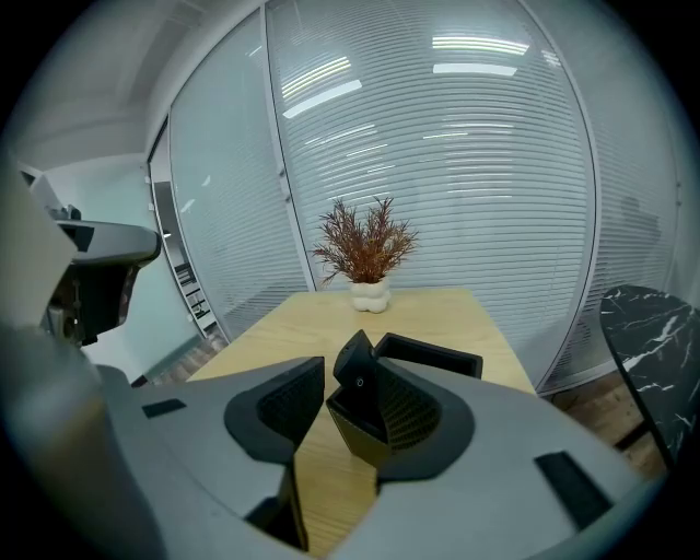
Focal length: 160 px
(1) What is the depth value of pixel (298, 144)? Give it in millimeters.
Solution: 480 mm.
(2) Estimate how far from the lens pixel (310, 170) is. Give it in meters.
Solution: 0.505 m.
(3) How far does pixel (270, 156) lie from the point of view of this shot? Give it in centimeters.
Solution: 52.5 cm.
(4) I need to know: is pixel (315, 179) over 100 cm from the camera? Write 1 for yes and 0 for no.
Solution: 0
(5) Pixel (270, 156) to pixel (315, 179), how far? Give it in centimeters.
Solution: 23.6 cm.
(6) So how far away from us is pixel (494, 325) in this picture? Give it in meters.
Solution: 0.278 m.
